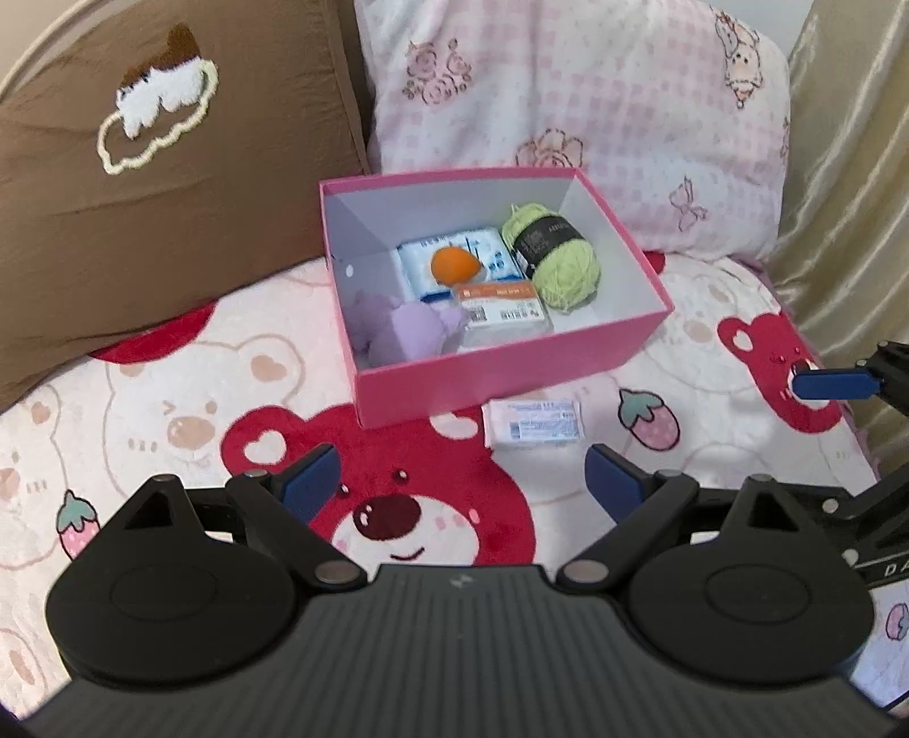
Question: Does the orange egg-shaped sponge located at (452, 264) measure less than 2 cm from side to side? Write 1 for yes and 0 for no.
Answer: 0

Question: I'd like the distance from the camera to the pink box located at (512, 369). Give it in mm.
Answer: approx. 340 mm

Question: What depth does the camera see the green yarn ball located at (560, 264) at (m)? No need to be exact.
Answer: approx. 0.42 m

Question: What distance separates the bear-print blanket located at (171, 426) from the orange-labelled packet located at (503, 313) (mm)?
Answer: approx. 338 mm

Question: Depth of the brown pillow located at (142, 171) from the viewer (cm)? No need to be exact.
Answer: approx. 29 cm

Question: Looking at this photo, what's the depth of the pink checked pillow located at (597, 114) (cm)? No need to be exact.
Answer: approx. 42 cm

